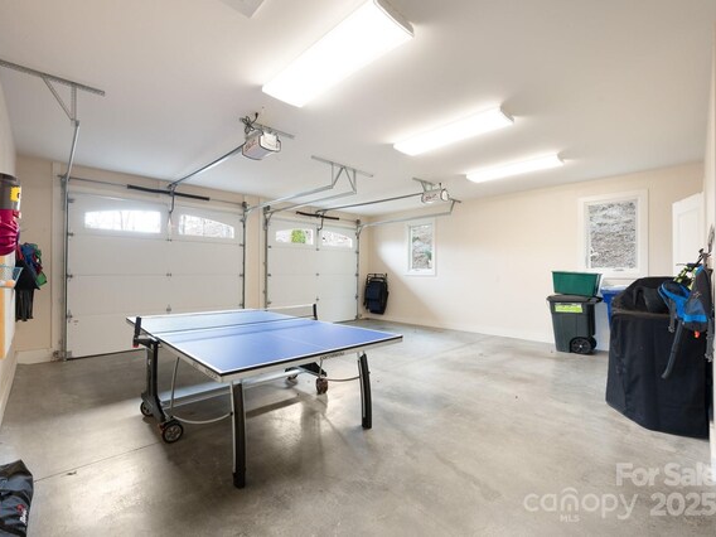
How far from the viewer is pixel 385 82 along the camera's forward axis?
2780 millimetres

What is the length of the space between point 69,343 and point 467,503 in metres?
5.50

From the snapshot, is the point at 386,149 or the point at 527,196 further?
the point at 527,196

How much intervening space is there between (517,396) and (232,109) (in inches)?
159

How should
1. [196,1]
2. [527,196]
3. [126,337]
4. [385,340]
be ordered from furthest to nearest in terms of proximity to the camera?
[527,196]
[126,337]
[385,340]
[196,1]

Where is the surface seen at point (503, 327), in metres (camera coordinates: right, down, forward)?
(2.83, 1.15, 6.94)

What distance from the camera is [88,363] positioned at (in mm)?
4639

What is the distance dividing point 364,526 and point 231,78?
10.3ft

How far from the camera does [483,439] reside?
279cm

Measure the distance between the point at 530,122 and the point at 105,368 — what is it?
582 cm

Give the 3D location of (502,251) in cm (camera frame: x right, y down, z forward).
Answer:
(282, -34, 698)

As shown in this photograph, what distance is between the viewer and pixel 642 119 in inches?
140

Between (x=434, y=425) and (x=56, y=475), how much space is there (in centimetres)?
273

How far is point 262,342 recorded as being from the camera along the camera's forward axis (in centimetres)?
268

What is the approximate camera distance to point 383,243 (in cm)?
921

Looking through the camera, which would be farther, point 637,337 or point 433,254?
point 433,254

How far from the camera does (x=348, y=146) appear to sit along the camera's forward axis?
13.8ft

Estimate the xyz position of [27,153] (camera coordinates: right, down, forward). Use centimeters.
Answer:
(-436, -152, 439)

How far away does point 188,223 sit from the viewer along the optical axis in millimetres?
5998

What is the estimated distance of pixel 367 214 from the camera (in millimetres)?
9254

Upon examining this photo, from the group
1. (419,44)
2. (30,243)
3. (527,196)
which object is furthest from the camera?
(527,196)

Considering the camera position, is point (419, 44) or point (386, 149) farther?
point (386, 149)

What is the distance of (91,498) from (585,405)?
4.08 meters
